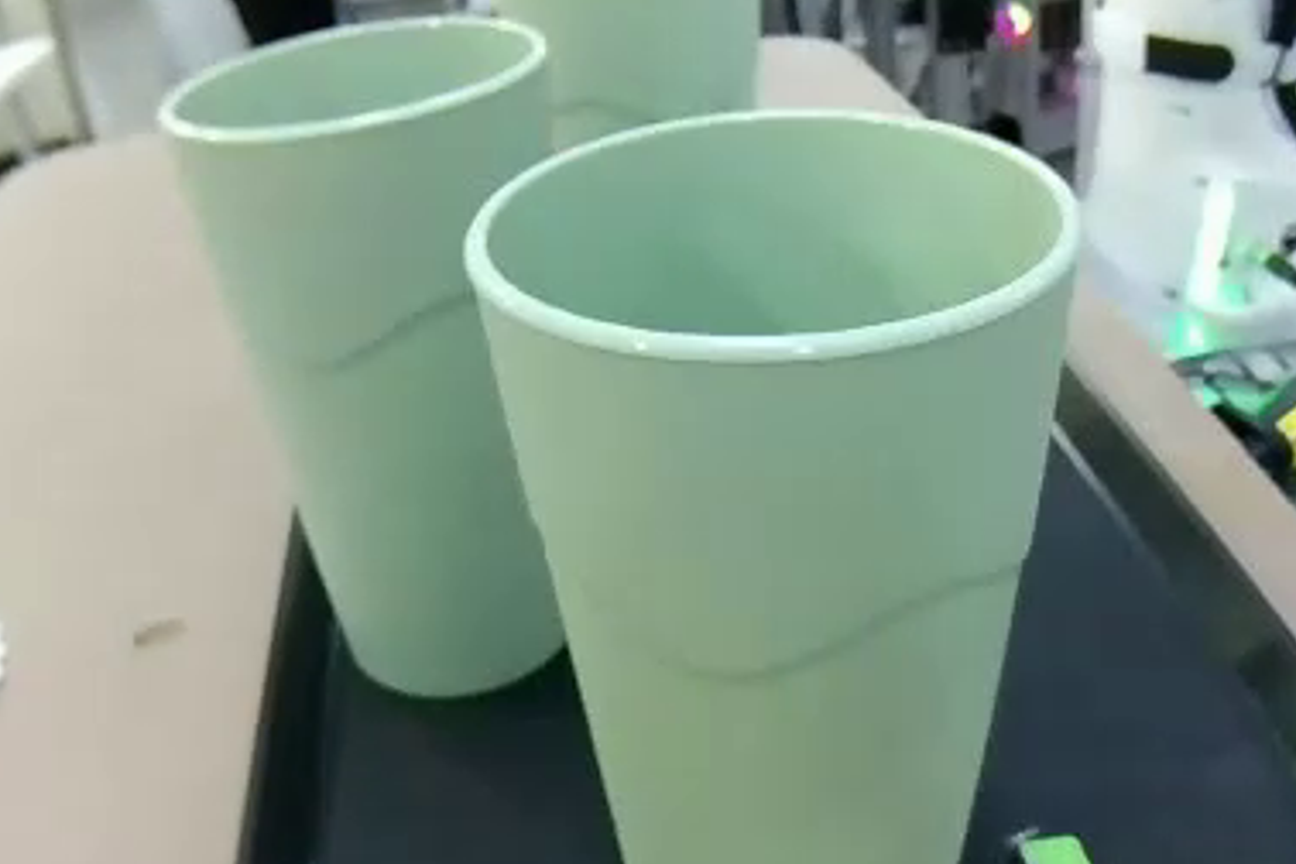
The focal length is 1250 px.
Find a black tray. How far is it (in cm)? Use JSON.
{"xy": [1167, 732], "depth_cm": 28.2}
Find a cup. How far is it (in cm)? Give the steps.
Location: (780, 738)
Endpoints: (567, 620), (1038, 498)
Size in pixels = √((1038 − 567)² + (620 − 498)²) = 487 px
Real size ≈ 7.1 cm
Distance = focal length × real size ÷ size in pixels = 1250 × 7.1 ÷ 487 = 18.2 cm
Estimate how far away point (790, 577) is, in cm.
15.7
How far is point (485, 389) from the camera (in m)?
0.277
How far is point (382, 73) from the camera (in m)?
0.301
